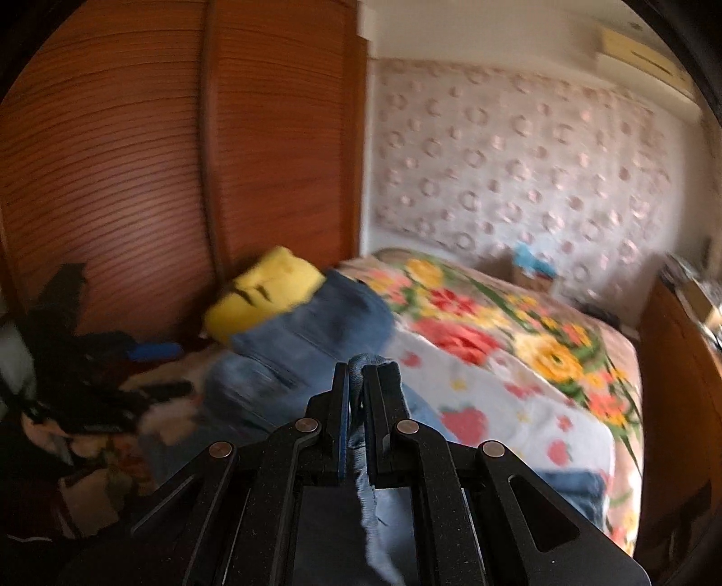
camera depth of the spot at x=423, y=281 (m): 1.264
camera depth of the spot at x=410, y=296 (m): 1.160
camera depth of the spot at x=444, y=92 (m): 1.489
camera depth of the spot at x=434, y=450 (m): 0.065
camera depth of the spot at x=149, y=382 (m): 0.615
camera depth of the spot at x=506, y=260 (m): 1.799
